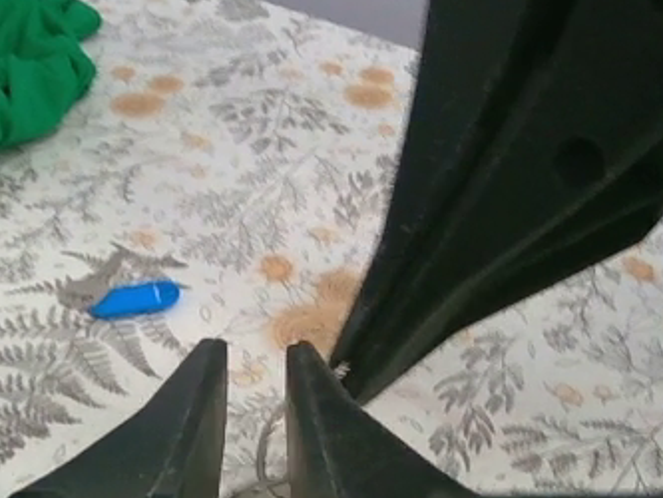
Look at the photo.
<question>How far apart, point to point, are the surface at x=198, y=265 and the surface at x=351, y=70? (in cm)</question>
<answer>About 29.1 centimetres apart.</answer>
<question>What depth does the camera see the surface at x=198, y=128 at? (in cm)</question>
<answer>Around 55.1 centimetres.</answer>
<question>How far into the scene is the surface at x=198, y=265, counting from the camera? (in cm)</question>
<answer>I'd say 43.2 centimetres.</answer>
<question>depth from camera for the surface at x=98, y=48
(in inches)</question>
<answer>Maybe 25.2 inches.</answer>
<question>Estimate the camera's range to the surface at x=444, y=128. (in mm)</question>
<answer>The depth is 134 millimetres.</answer>
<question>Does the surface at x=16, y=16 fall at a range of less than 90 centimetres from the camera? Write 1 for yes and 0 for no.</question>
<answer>1</answer>
